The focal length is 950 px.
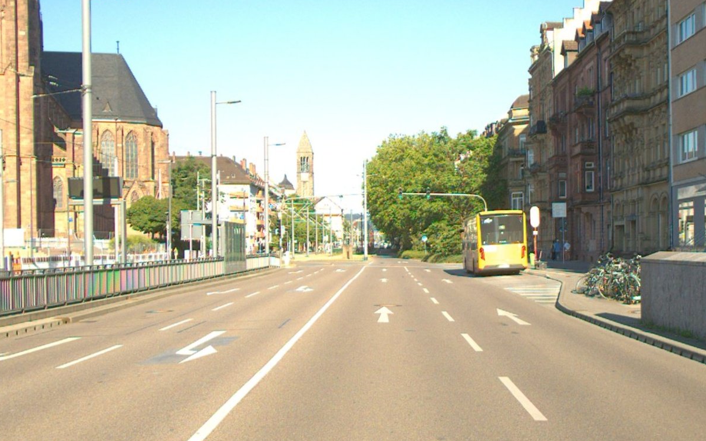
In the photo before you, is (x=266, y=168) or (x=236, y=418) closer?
(x=236, y=418)

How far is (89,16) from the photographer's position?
2768 centimetres

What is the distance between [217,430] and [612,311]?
1543 centimetres

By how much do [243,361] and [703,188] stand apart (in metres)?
36.9

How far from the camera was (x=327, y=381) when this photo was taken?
36.8ft

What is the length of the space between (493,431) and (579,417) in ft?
3.63

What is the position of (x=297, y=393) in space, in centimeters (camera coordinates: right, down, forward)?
(-59, 178, 1035)

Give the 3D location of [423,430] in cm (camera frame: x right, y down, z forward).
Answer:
(61, 174, 820)

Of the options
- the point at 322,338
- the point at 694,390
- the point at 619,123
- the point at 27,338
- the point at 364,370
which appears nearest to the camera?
the point at 694,390

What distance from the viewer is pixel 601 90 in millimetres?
68767

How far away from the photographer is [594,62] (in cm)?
7005

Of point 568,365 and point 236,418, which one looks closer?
point 236,418

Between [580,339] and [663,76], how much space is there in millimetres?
42041

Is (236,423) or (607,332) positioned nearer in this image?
(236,423)

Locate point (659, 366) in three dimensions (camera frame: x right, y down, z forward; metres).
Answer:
(4.18, 1.90, 12.72)

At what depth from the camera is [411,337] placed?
661 inches

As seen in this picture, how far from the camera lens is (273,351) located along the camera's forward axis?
14515 millimetres

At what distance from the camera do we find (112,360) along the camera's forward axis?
567 inches

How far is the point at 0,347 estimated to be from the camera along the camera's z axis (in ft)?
57.7

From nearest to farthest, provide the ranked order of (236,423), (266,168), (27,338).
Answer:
(236,423) → (27,338) → (266,168)

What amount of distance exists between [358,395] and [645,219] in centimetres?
5028

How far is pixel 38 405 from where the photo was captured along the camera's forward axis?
33.8 feet

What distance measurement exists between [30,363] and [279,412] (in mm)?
6741
